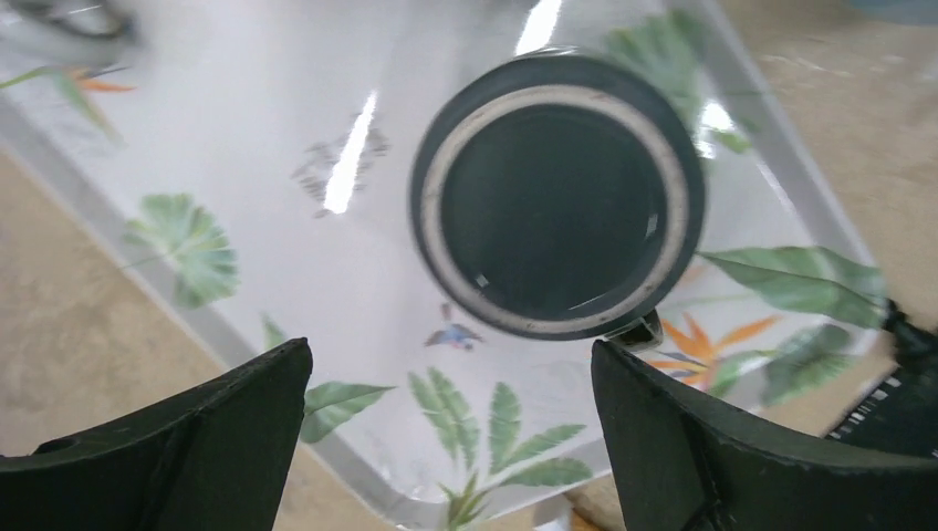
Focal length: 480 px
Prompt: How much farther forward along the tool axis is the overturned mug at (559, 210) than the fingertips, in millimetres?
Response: 26 millimetres

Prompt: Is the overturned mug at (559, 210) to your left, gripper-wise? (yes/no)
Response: no

